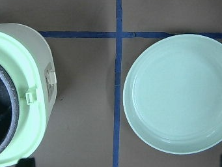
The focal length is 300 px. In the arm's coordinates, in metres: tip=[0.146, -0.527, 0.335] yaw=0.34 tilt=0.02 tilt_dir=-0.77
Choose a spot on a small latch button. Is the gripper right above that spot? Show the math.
Small latch button: at (51, 82)
Where the gripper would land: (109, 64)
Gap right in the image ≈ -0.079 m
Gap up in the image ≈ -0.005 m
Image right, in the arm's axes = (cos(yaw), sin(yaw)) = (cos(0.34), sin(0.34)) = (0.943, 0.333)
Image up, in the arm's axes = (-sin(yaw), cos(yaw)) = (-0.333, 0.943)
Move = gap right × image right + gap up × image up = -0.079 × (0.943, 0.333) + (-0.005) × (-0.333, 0.943) = (-0.073, -0.031) m
Goal = tip + move = (0.146, -0.527) + (-0.073, -0.031) = (0.073, -0.558) m
Distance to move = √((-0.073)² + (-0.031)²) = 0.079 m
Lined up (within 0.02 m)? 0.079 ≥ 0.02, so no
